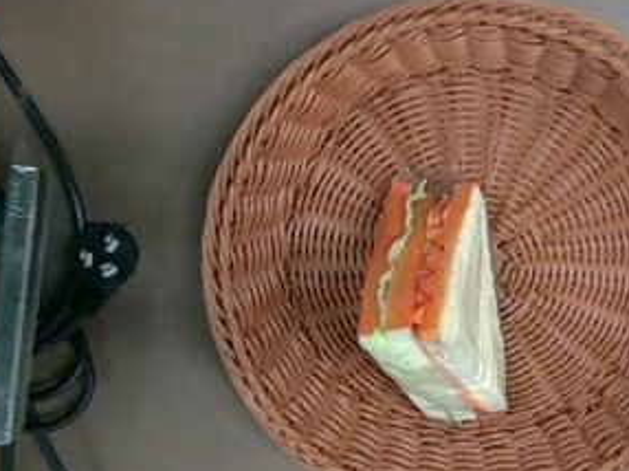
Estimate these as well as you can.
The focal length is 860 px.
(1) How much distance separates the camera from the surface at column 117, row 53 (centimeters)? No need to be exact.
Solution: Roughly 51 centimeters.
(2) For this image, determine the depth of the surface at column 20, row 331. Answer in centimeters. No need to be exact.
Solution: Roughly 46 centimeters.
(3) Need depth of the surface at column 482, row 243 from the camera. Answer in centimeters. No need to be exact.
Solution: Roughly 45 centimeters.
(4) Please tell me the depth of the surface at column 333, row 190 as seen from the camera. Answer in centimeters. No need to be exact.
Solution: Roughly 49 centimeters.
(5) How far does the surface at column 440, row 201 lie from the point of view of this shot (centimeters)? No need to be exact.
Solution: Roughly 46 centimeters.
